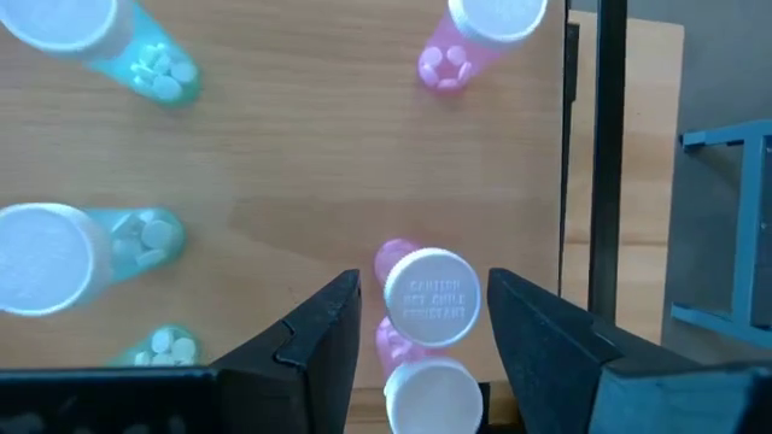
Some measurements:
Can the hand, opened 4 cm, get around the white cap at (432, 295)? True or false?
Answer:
true
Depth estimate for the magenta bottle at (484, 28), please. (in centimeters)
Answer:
I'd say 10.4 cm.
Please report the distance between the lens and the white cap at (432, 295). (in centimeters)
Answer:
Estimated at 10.6 cm.
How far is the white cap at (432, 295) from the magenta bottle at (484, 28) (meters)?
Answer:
0.073 m or so.
